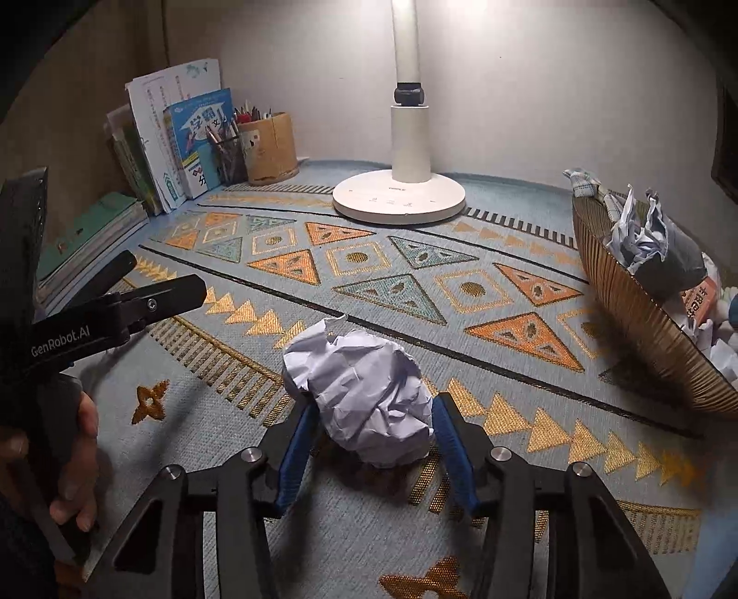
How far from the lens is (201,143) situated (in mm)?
391

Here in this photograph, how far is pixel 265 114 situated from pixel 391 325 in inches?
17.17

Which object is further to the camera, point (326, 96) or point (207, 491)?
point (326, 96)

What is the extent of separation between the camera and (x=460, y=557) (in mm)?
88

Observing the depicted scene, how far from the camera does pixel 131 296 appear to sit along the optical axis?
0.299 feet

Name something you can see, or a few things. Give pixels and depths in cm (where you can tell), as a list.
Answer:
- crumpled white paper ball [360,392]: 10.1 cm
- ribbed golden bowl [646,323]
- white desk lamp [399,198]: 28.3 cm

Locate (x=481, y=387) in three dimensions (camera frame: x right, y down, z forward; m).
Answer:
(0.060, 0.034, 0.147)

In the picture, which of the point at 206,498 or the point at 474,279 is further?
the point at 474,279

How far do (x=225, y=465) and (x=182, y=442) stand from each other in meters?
0.095

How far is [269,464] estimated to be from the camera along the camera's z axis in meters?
0.072

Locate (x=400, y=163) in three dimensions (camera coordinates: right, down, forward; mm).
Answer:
(34, -201, 308)

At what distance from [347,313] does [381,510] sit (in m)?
0.126

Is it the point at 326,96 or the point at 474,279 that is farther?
the point at 326,96

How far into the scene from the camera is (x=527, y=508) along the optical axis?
0.170 feet

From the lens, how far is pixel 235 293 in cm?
21.8

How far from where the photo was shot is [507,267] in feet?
0.720

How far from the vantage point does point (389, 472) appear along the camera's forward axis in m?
0.120

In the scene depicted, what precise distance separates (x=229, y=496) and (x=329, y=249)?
8.86 inches
